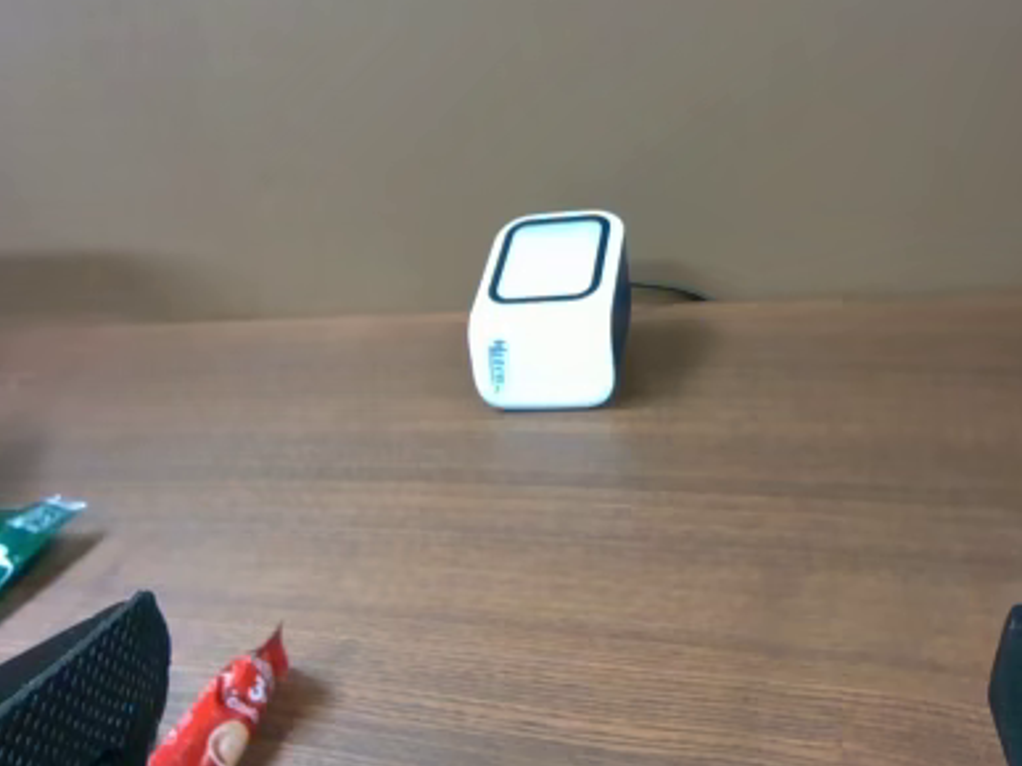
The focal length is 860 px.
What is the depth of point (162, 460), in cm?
55.1
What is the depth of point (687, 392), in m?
0.526
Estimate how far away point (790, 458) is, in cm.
44.9
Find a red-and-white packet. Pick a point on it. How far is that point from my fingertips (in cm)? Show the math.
Where the fingertips would meet: at (578, 644), depth ≈ 9.5 cm
Red-and-white packet: at (194, 759), depth ≈ 29.9 cm
Ahead = object depth - fingertip depth = 29.9 - 9.5 = 20.4 cm
Right of the fingertips ≈ -13.6 cm
Down from the fingertips ≈ 11.6 cm
Straight-line distance = √(ahead² + right² + down²) = √(20.4² + (-13.6)² + 11.6²) = 27.1 cm
